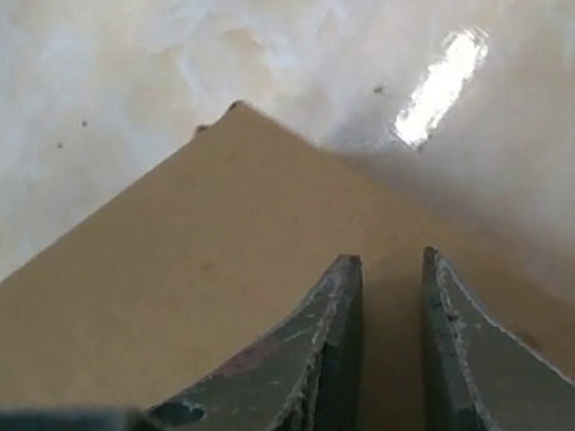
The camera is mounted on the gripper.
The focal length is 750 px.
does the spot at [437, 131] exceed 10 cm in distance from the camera yes
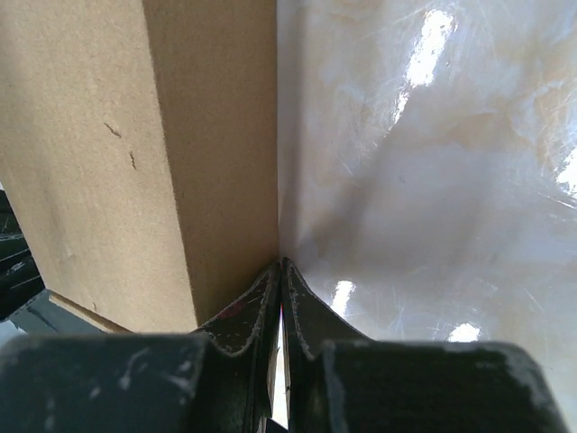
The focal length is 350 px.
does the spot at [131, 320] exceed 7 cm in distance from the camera yes
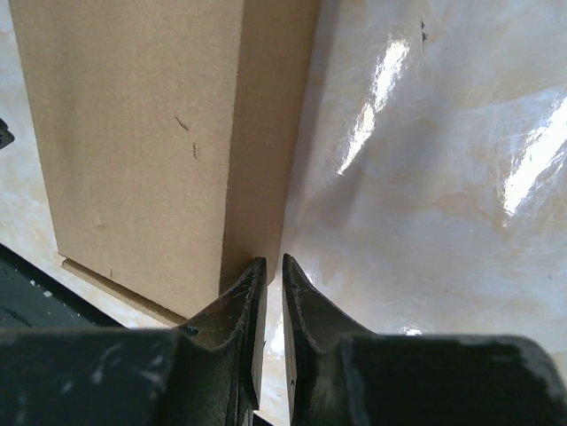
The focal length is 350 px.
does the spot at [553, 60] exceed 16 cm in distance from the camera no
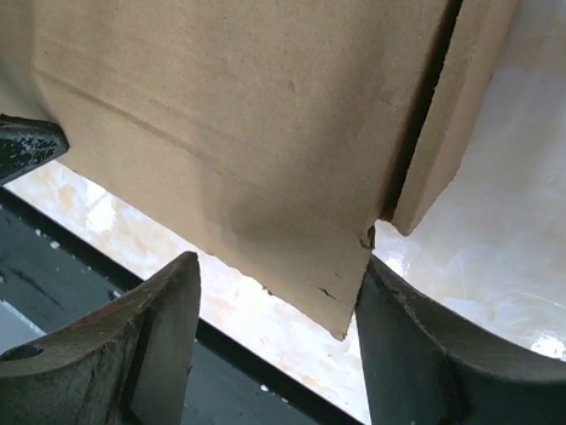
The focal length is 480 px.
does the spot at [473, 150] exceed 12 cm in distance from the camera yes
